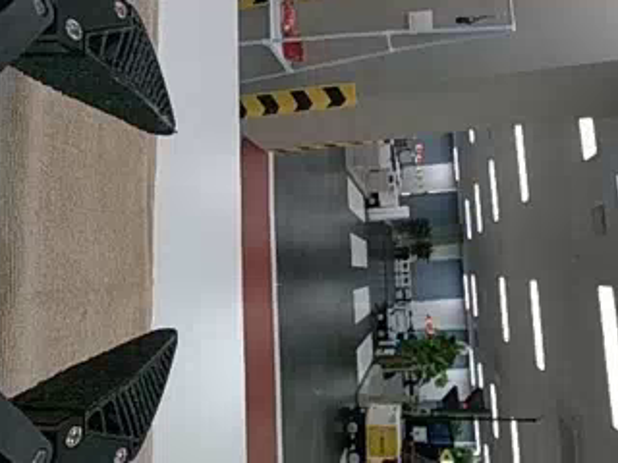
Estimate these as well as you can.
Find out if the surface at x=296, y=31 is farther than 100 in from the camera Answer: no
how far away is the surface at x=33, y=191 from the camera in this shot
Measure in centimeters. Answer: Looks like 32 cm.
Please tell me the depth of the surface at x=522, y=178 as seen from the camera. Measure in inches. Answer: 240 in, roughly.
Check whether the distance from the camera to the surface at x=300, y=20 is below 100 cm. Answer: no
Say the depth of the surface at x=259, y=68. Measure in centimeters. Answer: 234 cm from the camera.
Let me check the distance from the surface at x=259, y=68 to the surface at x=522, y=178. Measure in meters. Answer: Close to 5.14 m.
